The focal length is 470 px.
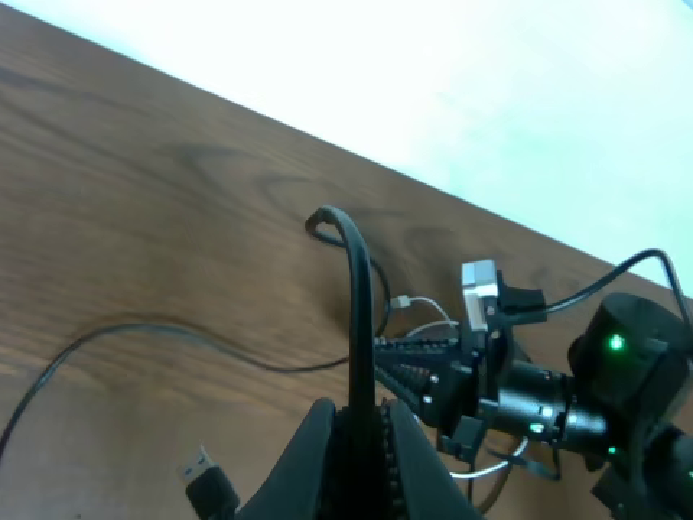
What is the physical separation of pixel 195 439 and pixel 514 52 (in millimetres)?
489

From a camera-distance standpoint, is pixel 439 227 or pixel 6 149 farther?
pixel 439 227

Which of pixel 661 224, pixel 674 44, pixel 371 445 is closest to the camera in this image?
pixel 371 445

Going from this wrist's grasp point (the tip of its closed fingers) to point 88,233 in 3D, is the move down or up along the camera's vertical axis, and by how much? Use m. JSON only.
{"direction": "up", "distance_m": 0.058}

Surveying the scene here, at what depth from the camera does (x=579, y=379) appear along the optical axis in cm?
32.9

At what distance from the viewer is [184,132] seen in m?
0.525

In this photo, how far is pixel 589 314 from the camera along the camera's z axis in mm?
759

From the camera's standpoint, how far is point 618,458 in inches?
12.22

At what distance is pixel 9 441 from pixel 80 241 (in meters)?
0.170

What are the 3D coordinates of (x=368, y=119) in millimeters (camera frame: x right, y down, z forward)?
(29, -175, 584)

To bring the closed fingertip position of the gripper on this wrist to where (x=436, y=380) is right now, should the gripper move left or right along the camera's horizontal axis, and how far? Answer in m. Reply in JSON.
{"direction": "right", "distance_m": 0.065}

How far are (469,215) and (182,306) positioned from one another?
441mm

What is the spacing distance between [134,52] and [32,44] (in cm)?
9.5

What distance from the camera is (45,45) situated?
487mm

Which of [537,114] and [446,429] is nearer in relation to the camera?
[446,429]

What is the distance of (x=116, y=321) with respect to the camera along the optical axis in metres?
0.418

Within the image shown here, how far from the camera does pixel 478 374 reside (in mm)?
333

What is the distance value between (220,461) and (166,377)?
0.088 meters

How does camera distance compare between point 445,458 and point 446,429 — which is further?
point 445,458

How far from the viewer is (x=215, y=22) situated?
19.01 inches

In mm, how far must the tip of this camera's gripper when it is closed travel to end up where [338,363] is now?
418

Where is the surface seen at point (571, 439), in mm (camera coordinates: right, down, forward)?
(164, 131, 334)

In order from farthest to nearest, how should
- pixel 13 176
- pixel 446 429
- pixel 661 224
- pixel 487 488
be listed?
pixel 661 224, pixel 487 488, pixel 13 176, pixel 446 429

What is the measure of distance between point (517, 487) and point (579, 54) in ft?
1.626

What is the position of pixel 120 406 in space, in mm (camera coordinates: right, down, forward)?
(-188, 122, 395)

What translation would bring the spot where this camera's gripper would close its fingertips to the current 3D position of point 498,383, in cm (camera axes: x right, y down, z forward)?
(10.7, 5.4, 23.5)

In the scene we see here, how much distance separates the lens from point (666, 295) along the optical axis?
906mm
